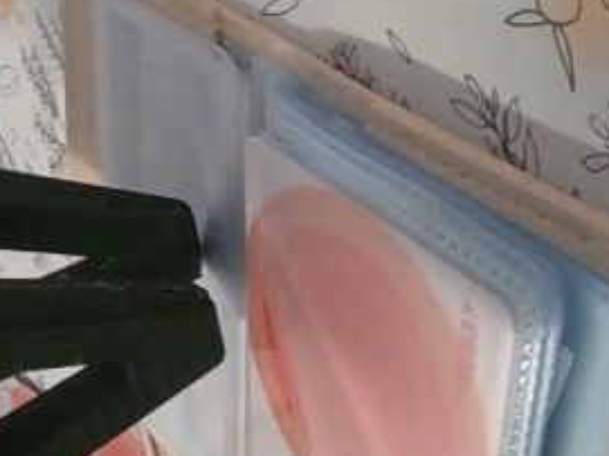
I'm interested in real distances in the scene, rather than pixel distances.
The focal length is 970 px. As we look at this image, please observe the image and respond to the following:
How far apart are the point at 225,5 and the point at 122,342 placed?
0.186 feet

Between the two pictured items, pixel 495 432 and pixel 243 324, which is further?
pixel 243 324

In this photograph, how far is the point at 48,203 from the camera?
0.513 ft

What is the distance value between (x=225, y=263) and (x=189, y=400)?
40 millimetres

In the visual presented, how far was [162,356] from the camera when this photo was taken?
0.153 metres

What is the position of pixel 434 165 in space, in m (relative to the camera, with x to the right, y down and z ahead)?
(0.016, -0.008, 0.118)

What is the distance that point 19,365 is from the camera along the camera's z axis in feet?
0.459

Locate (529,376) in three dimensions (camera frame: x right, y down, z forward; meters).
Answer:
(0.024, 0.016, 0.100)

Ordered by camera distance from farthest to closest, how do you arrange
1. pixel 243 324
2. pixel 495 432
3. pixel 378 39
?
pixel 243 324 > pixel 378 39 > pixel 495 432

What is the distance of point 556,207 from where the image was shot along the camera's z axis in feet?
0.346

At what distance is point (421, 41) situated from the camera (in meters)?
0.120

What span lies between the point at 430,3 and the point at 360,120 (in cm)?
1.9

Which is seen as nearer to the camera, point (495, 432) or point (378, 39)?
point (495, 432)

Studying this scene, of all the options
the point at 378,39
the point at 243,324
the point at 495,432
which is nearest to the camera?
the point at 495,432

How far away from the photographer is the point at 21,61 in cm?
25.5

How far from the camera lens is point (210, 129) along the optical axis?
16.0 cm

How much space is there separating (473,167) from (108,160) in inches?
4.08

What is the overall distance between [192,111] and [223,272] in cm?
2.8

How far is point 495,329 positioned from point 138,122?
0.334 ft

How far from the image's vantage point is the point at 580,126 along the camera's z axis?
4.00 inches

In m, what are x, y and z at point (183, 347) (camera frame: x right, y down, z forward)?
(-0.019, 0.019, 0.154)

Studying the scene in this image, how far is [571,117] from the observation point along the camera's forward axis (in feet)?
0.335
